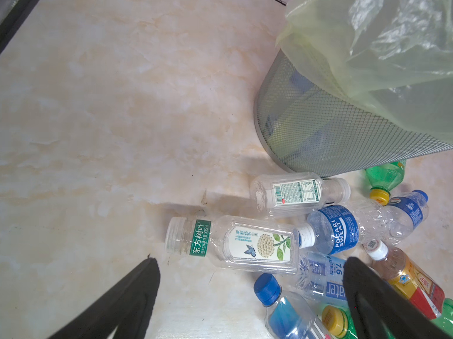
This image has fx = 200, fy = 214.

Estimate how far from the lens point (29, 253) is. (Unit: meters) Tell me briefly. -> Depth: 0.241 meters.
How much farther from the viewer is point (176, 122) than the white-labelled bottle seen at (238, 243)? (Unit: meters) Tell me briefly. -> It's 0.076 meters farther away.
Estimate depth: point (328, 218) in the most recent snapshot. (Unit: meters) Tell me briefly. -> Somewhere near 0.269 meters.
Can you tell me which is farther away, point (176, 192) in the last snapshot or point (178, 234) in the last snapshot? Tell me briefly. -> Point (176, 192) in the last snapshot sits farther back.
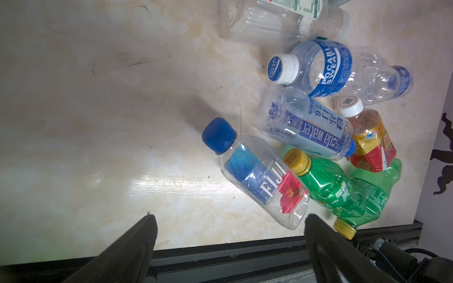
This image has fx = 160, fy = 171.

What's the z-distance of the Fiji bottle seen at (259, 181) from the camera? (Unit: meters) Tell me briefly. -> Close to 0.160 meters.
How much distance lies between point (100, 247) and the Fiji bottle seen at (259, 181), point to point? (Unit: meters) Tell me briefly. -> Approximately 0.171 meters.
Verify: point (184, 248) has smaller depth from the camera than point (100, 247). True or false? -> False
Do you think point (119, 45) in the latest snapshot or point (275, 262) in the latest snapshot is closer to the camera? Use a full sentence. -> Point (119, 45) in the latest snapshot is closer to the camera.
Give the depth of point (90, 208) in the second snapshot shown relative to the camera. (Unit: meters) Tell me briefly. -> 0.150 meters.
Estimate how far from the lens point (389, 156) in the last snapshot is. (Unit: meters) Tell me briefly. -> Somewhere near 0.262 meters.
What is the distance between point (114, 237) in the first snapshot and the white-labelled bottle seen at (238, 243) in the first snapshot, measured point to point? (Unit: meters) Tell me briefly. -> The distance is about 0.153 meters.
